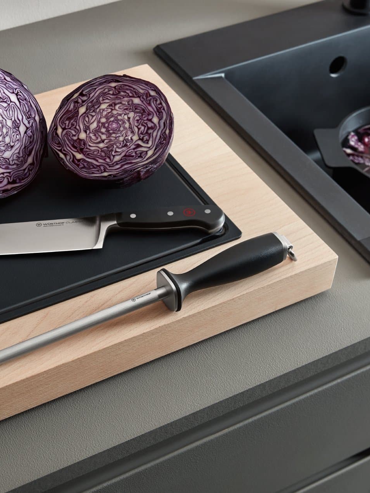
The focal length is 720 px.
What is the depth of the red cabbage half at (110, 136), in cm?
80.5
